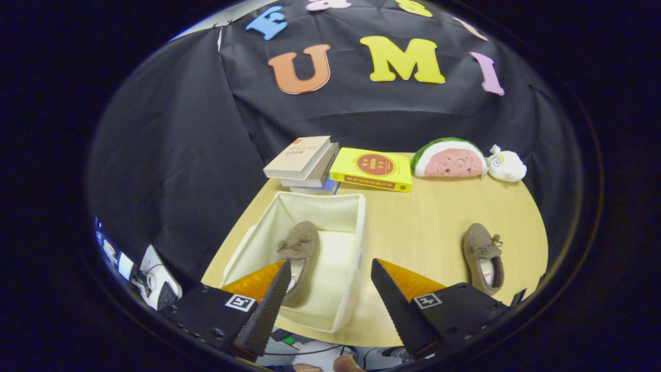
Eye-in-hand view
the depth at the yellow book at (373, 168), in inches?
21.2in
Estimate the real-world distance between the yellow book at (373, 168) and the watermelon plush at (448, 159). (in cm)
27.1cm
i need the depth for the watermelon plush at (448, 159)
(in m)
0.456m
